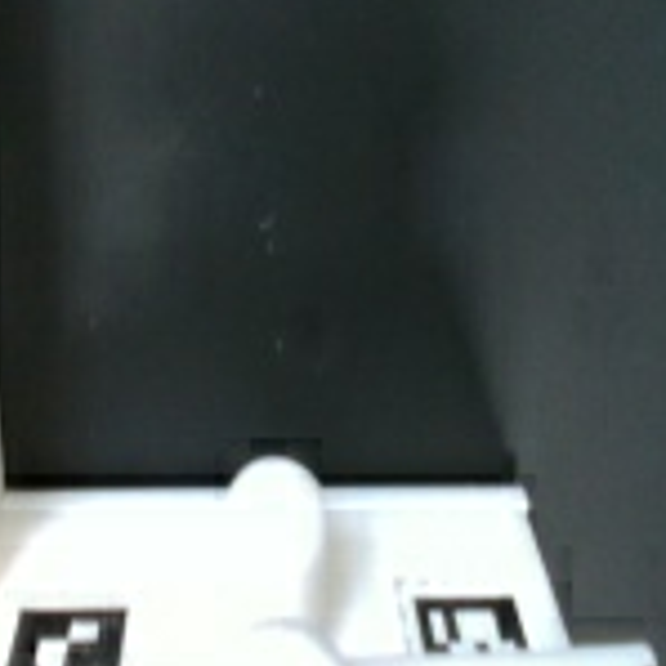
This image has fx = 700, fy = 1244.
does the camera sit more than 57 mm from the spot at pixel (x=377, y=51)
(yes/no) yes
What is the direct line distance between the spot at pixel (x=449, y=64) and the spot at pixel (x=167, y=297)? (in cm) 6.1 cm
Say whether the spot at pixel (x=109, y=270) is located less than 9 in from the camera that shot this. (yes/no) yes
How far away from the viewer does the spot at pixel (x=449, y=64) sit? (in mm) 137 mm
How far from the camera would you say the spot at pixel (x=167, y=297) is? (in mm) 142 mm
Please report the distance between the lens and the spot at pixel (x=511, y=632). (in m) 0.141 m
